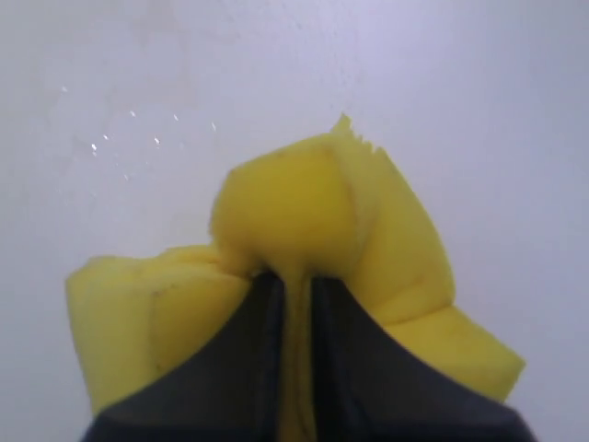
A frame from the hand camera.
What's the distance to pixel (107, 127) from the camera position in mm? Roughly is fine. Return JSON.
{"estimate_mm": 177}
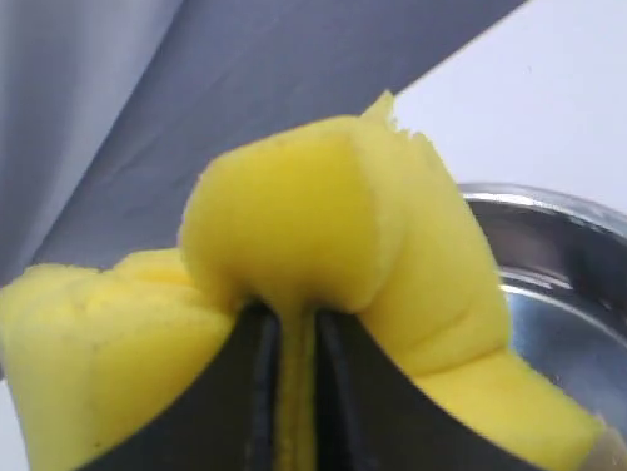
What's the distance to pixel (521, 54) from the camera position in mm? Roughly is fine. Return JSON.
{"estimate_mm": 327}
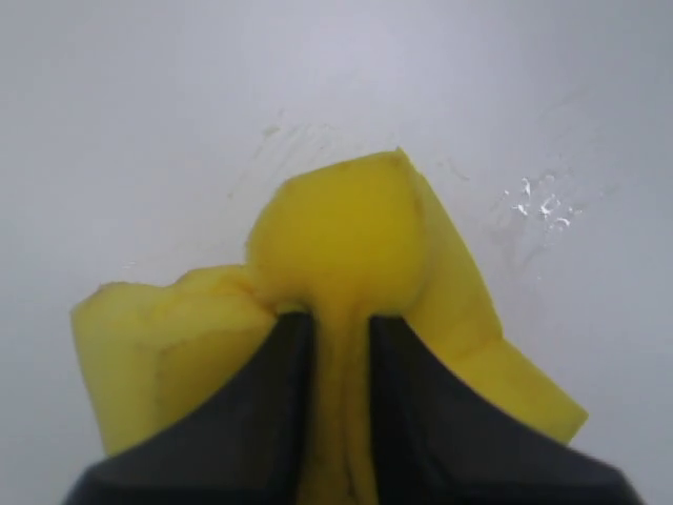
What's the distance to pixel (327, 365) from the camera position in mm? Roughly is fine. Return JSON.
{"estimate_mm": 104}
